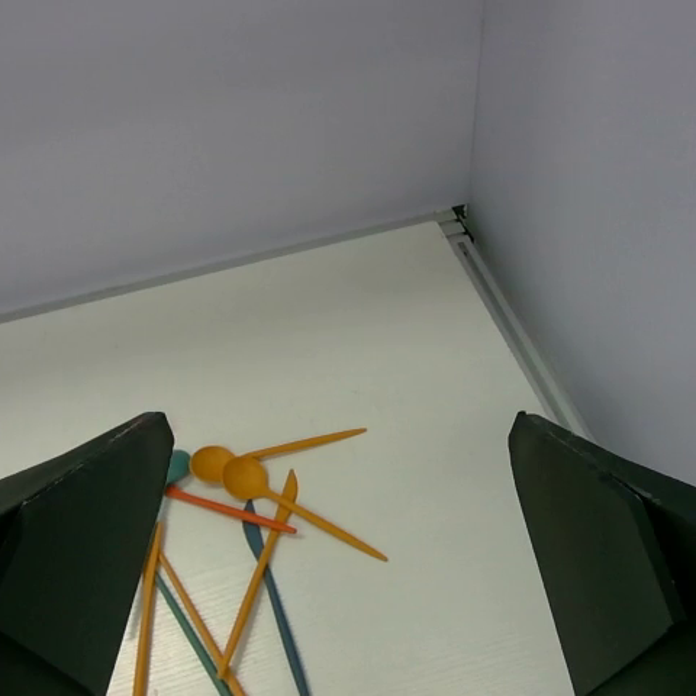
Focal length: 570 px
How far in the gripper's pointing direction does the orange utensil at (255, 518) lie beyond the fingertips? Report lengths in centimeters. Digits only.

13.8

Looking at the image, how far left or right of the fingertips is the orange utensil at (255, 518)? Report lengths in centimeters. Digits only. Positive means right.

-7.3

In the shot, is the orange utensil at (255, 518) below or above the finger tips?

below

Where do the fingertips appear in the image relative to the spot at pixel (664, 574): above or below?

above

